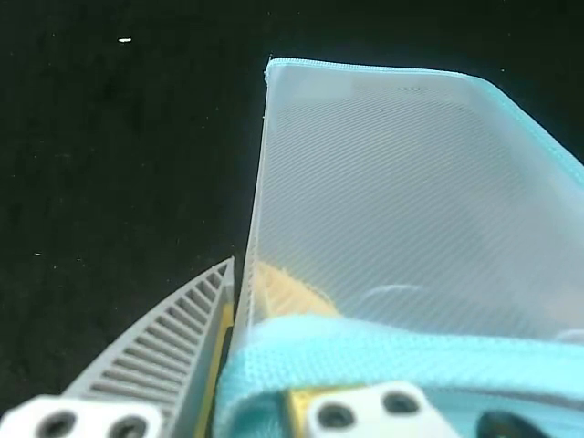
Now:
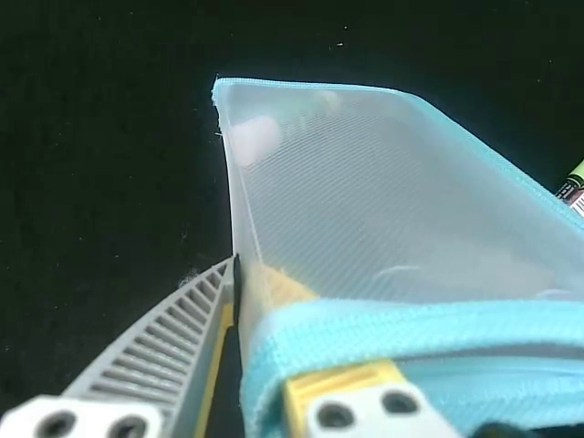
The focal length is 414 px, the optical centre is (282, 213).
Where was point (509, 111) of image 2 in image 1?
out of view
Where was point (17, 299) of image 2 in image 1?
[142, 255]
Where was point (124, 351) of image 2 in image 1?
on the gripper
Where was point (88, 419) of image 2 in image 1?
on the gripper
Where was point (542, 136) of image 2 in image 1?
out of view
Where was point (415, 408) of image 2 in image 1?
on the gripper
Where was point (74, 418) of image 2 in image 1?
on the gripper
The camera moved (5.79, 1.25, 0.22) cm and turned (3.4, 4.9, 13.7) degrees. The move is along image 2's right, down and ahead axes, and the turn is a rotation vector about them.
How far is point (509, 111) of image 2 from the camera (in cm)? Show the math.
Match in image 1: out of view, so can't triangulate
Depth by eye ≈ 29.0 cm
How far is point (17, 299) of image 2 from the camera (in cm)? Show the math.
Match in image 1: (142, 255)
Lens distortion: small
With the camera's turn undone = (142, 255) rotated by (-3.4, -4.9, -13.7) degrees = (118, 319)
Shift in x = 118 − 17 = 101 px
Pixels from centre = 118 − 282 = -164 px
Depth = (focal length × move right − pixels from centre × move ahead) / shift = (414 × 5.79 − (-164) × 0.22) / 101 = (2397.06 − (-36.08)) / 101 = 2433.14 / 101 = 24.1 cm
